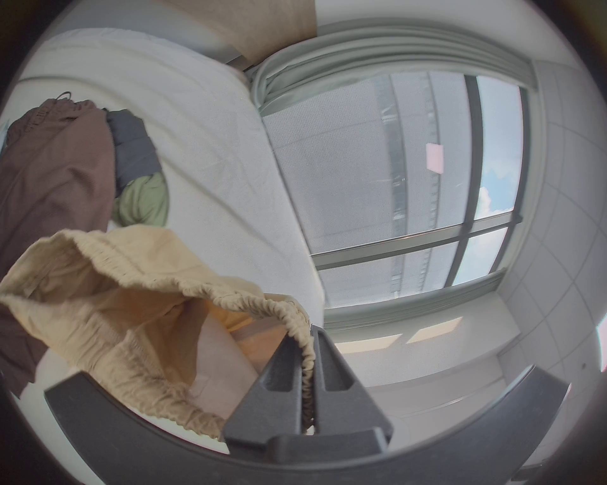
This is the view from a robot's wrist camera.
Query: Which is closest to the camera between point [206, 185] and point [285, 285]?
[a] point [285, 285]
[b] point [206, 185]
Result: [b] point [206, 185]
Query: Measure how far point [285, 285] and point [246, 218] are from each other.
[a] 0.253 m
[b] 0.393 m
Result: [b] 0.393 m
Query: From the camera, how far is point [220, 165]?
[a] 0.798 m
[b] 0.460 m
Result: [b] 0.460 m
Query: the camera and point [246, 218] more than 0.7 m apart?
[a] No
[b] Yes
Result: [a] No
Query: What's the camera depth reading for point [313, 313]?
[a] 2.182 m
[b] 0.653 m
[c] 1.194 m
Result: [c] 1.194 m
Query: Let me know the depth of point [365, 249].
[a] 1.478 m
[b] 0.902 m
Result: [a] 1.478 m
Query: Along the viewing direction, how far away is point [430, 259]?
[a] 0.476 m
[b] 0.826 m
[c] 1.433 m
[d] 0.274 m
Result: [c] 1.433 m
